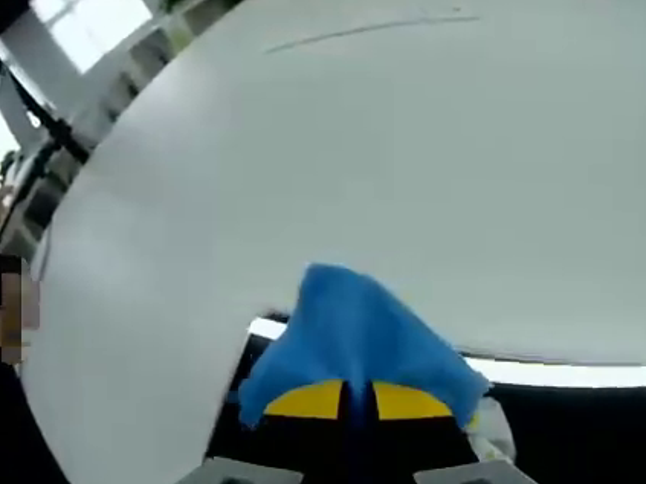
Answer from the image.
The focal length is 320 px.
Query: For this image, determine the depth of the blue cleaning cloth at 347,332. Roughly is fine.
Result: Around 5 inches
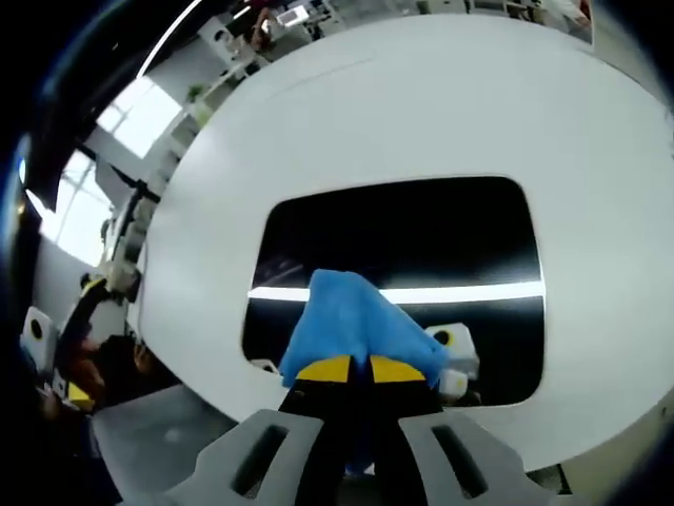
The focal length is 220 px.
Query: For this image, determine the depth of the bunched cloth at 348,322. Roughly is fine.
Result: Around 5 inches
